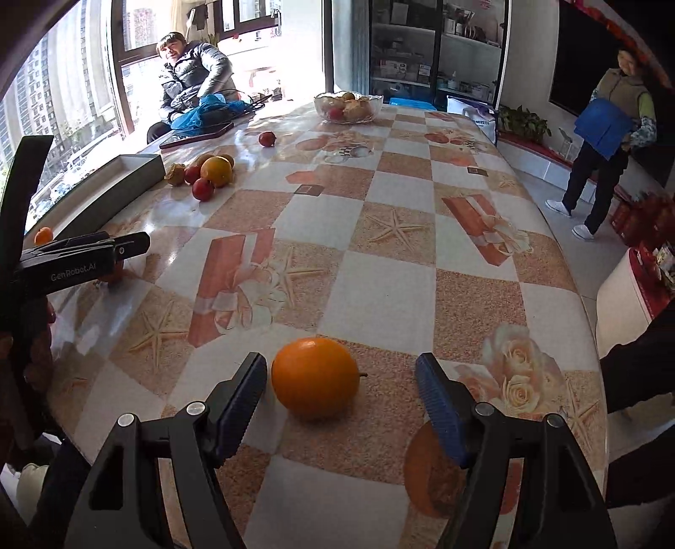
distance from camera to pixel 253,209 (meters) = 0.210
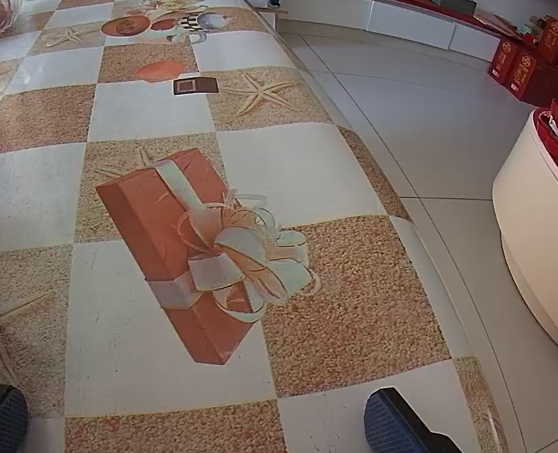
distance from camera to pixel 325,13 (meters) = 1.746
